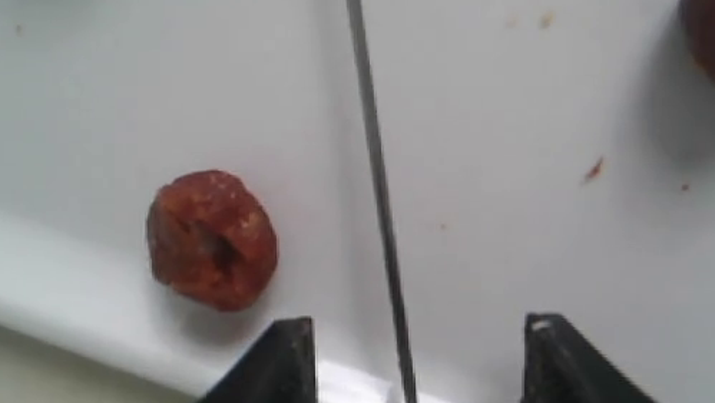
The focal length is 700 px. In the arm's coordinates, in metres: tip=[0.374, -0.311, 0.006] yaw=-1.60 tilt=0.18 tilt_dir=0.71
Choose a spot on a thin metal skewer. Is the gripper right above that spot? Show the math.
Thin metal skewer: pixel (353, 7)
Going straight down, the gripper lands at: (429, 323)
Offset right in the picture ~ -0.015 m
Offset up in the picture ~ 0.060 m
Picture right, in the arm's axes = (cos(yaw), sin(yaw)) = (cos(-1.60), sin(-1.60)) = (-0.029, -1.000)
Picture up, in the arm's axes = (-sin(yaw), cos(yaw)) = (1.000, -0.029)
Move = offset right * picture right + offset up * picture up = -0.015 * (-0.029, -1.000) + 0.060 * (1.000, -0.029) = (0.060, 0.013) m
New position = tip + move = (0.374, -0.311) + (0.060, 0.013) = (0.434, -0.298) m
Length of the move = sqrt(0.060**2 + 0.013**2) = 0.061 m
Lined up (within 0.02 m)? 0.061 >= 0.02, so no
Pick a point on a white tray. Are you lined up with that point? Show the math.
White tray: pixel (152, 33)
Going straight down, the gripper lands at: (429, 323)
Offset right in the picture ~ -0.053 m
Offset up in the picture ~ 0.055 m
Picture right, in the arm's axes = (cos(yaw), sin(yaw)) = (cos(-1.60), sin(-1.60)) = (-0.029, -1.000)
Picture up, in the arm's axes = (-sin(yaw), cos(yaw)) = (1.000, -0.029)
Move = offset right * picture right + offset up * picture up = -0.053 * (-0.029, -1.000) + 0.055 * (1.000, -0.029) = (0.057, 0.051) m
New position = tip + move = (0.374, -0.311) + (0.057, 0.051) = (0.431, -0.260) m
Length of the move = sqrt(0.057**2 + 0.051**2) = 0.076 m
Lined up (within 0.02 m)? 0.076 >= 0.02, so no
